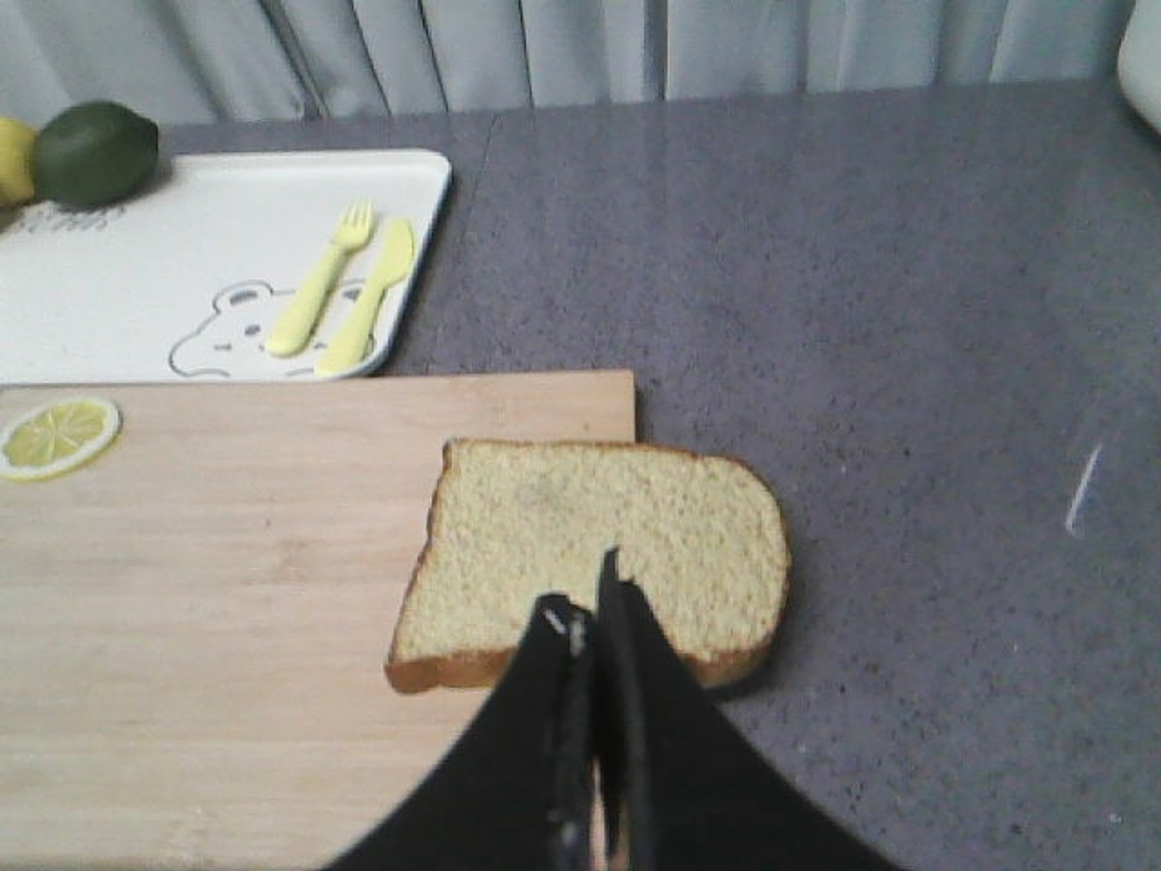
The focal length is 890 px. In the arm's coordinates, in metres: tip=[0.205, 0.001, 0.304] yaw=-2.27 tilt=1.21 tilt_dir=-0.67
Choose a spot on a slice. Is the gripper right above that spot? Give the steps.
Slice: at (62, 434)
Going straight down, the gripper lands: below the image
Offset right in the image ≈ -0.267 m
Offset up in the image ≈ 0.254 m
Image right, in the arm's axes = (cos(yaw), sin(yaw)) = (cos(-2.27), sin(-2.27)) = (-0.644, -0.765)
Image up, in the arm's axes = (-sin(yaw), cos(yaw)) = (0.765, -0.644)
Move = offset right * image right + offset up * image up = -0.267 * (-0.644, -0.765) + 0.254 * (0.765, -0.644) = (0.366, 0.041) m
New position = tip + move = (0.205, 0.001) + (0.366, 0.041) = (0.571, 0.042) m
Length of the move = sqrt(0.366^2 + 0.041^2) = 0.368 m
Lined up (within 0.02 m)? 0.368 >= 0.02, so no
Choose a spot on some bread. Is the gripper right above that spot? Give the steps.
Bread: at (526, 518)
Going straight down, the gripper lands: below the image
Offset right in the image ≈ -0.038 m
Offset up in the image ≈ 0.172 m
Image right, in the arm's axes = (cos(yaw), sin(yaw)) = (cos(-2.27), sin(-2.27)) = (-0.644, -0.765)
Image up, in the arm's axes = (-sin(yaw), cos(yaw)) = (0.765, -0.644)
Move = offset right * image right + offset up * image up = -0.038 * (-0.644, -0.765) + 0.172 * (0.765, -0.644) = (0.156, -0.082) m
New position = tip + move = (0.205, 0.001) + (0.156, -0.082) = (0.361, -0.081) m
Length of the move = sqrt(0.156^2 + (-0.082)^2) = 0.176 m
Lined up (within 0.02 m)? 0.176 >= 0.02, so no
